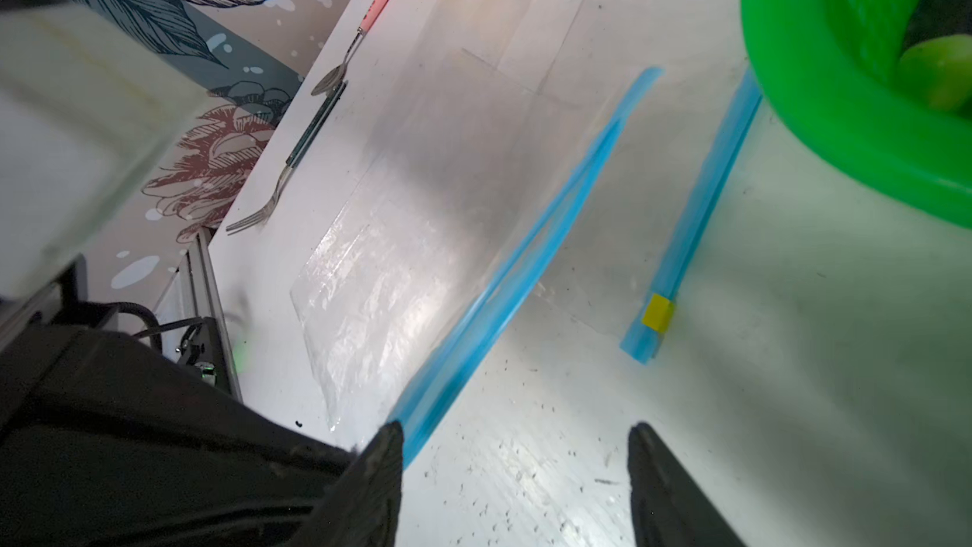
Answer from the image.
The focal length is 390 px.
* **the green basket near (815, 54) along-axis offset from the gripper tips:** 32 millimeters.
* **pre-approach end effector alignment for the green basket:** 67 millimeters to the right; 79 millimeters up.
